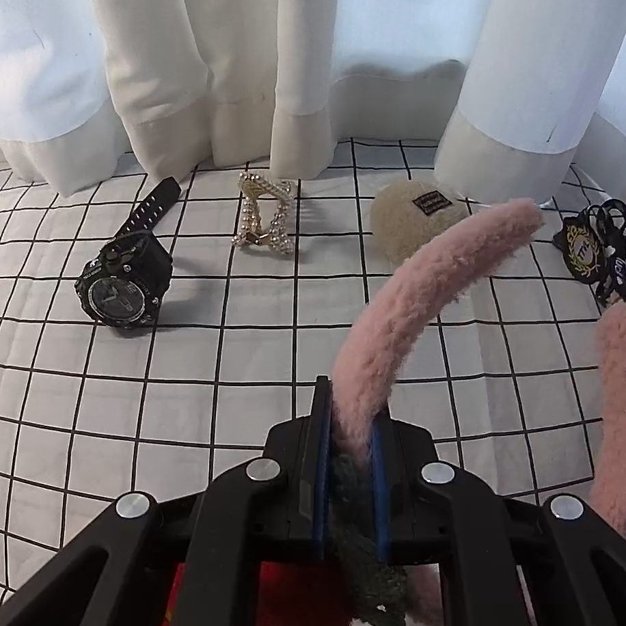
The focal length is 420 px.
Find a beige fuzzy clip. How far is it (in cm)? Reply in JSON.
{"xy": [412, 225], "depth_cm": 27.0}
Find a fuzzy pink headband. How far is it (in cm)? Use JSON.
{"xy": [405, 300], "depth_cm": 12.0}
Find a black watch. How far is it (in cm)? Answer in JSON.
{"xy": [125, 286], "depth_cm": 22.7}
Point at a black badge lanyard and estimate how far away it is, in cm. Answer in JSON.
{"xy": [596, 252], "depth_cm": 31.5}
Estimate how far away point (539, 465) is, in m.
0.218
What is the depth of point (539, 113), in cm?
25.5
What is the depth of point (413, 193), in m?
0.281
